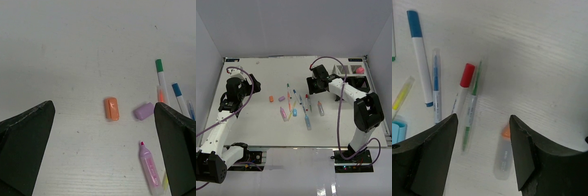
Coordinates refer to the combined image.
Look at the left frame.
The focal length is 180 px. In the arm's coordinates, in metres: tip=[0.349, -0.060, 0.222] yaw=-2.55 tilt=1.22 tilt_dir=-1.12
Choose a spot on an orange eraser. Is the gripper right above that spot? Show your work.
Orange eraser: at (111, 109)
Where the gripper would land: (67, 126)
Offset right in the picture ≈ 0.078 m
Offset up in the picture ≈ 0.034 m
Picture right, in the arm's axes = (cos(yaw), sin(yaw)) = (cos(-2.55), sin(-2.55)) = (-0.830, -0.558)
Picture up, in the arm's axes = (-sin(yaw), cos(yaw)) = (0.558, -0.830)
Move = offset right * picture right + offset up * picture up = 0.078 * (-0.830, -0.558) + 0.034 * (0.558, -0.830) = (-0.046, -0.072) m
New position = tip + move = (0.349, -0.060) + (-0.046, -0.072) = (0.303, -0.132) m
Distance to move = sqrt((-0.046)^2 + (-0.072)^2) = 0.085 m
Lined up (within 0.02 m)? 0.085 >= 0.02, so no
